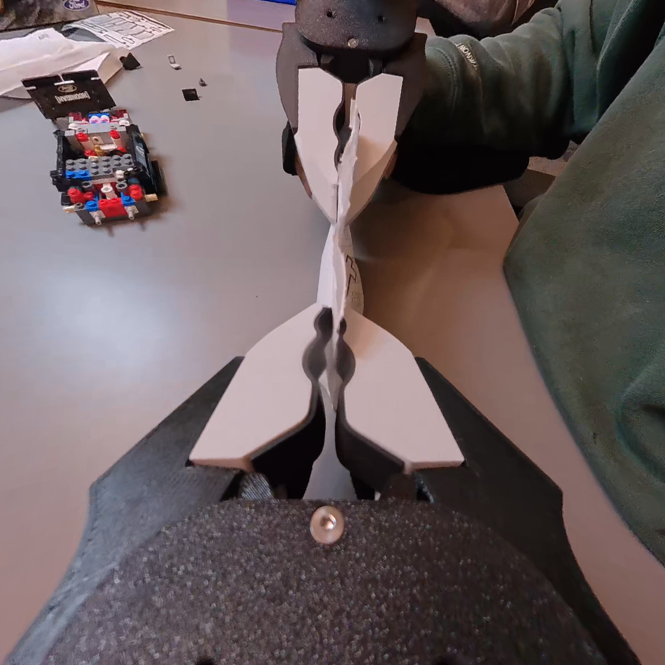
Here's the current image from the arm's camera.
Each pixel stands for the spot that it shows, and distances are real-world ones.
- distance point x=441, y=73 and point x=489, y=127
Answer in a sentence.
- A string stretched from point x=441, y=73 to point x=489, y=127 would measure 82 mm.
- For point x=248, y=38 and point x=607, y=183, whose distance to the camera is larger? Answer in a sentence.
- From the camera's viewpoint, the farther of point x=248, y=38 and point x=607, y=183 is point x=248, y=38.
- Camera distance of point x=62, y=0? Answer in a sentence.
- The camera is separated from point x=62, y=0 by 389 mm.
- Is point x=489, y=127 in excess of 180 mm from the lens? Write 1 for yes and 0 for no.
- 1
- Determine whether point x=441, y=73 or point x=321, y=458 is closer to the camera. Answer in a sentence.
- Of point x=441, y=73 and point x=321, y=458, the shallower in depth is point x=321, y=458.
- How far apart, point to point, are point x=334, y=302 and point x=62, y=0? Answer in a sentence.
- Point x=334, y=302 and point x=62, y=0 are 646 mm apart.
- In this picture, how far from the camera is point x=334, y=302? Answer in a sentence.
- Point x=334, y=302 has a depth from the camera of 119 mm.
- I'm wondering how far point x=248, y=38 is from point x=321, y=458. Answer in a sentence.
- Point x=248, y=38 lies at a distance from point x=321, y=458 of about 631 mm.
